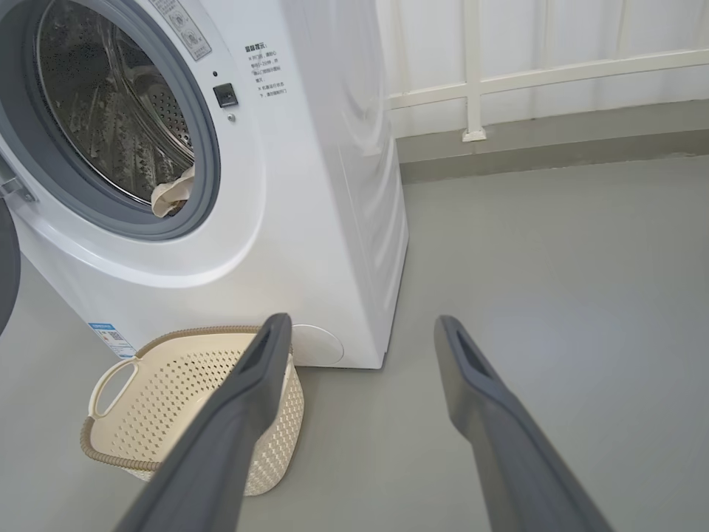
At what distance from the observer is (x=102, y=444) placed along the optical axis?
49.5 centimetres

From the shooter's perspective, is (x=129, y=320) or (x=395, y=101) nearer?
(x=129, y=320)

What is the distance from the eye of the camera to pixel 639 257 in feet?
2.100

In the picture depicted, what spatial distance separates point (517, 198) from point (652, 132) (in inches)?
14.93

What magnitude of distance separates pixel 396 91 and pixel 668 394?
1007 mm

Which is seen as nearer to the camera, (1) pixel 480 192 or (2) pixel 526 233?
(2) pixel 526 233

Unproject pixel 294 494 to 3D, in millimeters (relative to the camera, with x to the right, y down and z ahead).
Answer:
(-79, 303, 472)

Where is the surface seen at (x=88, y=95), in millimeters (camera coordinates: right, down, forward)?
(-470, -302, 616)

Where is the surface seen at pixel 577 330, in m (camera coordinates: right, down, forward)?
(0.345, 0.100, 0.551)

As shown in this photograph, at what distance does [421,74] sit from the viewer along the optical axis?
1.071 metres

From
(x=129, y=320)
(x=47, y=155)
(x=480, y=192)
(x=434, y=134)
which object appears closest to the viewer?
(x=47, y=155)

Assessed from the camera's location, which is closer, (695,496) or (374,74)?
(695,496)

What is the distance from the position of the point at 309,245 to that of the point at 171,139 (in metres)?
0.507

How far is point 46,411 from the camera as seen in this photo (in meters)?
0.725

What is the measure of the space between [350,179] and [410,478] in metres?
0.385

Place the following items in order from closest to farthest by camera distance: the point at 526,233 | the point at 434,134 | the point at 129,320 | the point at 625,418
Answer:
the point at 625,418, the point at 129,320, the point at 526,233, the point at 434,134

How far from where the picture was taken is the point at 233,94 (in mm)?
380

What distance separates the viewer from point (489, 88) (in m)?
1.030

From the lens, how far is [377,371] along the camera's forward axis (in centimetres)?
59.6

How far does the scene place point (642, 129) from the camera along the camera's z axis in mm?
908

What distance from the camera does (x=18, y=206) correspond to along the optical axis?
54.3cm

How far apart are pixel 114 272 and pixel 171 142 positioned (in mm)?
328

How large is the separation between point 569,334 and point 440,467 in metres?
0.286
